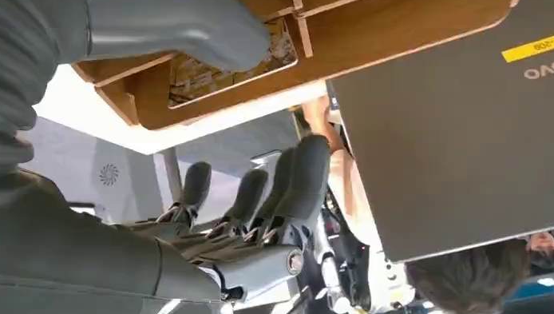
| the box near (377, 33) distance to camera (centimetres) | 18.1 |
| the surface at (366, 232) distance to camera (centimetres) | 91.6 |
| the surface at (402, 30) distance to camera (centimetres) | 17.8 |
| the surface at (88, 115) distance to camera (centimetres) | 40.9 |
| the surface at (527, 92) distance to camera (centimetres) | 28.7 |
